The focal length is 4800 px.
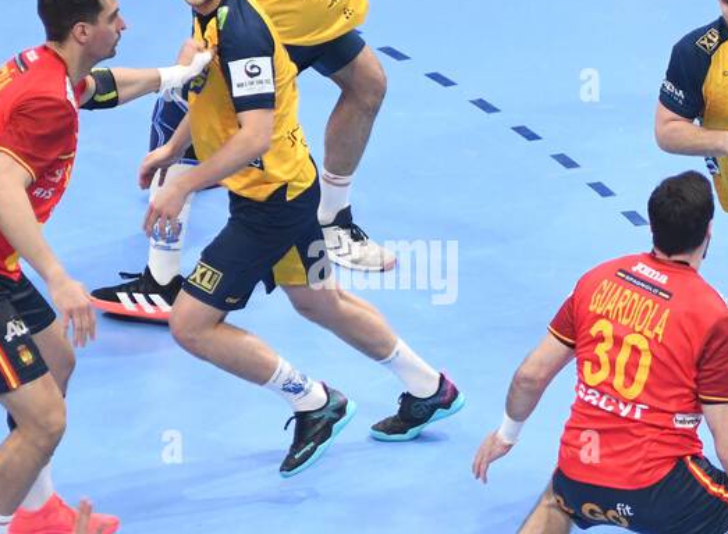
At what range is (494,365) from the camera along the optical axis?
71.9 feet

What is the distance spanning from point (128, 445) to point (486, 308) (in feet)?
8.89

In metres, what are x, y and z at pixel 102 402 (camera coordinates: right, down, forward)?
(-1.16, 0.60, 21.37)

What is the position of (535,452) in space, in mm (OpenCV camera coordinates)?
(744, 807, 20848)

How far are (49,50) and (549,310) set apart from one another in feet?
17.0

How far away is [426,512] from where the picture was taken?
65.2ft

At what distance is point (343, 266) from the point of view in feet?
76.5

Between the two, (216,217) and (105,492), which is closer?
(105,492)

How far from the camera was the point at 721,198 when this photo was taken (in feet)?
66.8

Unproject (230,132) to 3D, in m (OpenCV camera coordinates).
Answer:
(-0.54, -0.54, 19.46)

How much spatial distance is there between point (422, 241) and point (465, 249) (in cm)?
24

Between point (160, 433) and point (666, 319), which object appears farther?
point (160, 433)

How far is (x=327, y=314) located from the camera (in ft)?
65.8

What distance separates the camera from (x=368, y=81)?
898 inches

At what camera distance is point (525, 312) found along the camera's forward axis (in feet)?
74.7

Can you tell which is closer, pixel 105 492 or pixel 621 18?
pixel 105 492

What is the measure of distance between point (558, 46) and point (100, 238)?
4.64 metres

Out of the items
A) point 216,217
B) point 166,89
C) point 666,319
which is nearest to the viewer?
point 666,319

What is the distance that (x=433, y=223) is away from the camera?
79.3 feet

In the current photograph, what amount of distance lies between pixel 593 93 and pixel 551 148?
113 centimetres

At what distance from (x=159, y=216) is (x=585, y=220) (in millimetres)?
6051

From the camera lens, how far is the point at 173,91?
1978cm

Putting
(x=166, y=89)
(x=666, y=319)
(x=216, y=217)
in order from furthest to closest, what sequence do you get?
(x=216, y=217) → (x=166, y=89) → (x=666, y=319)
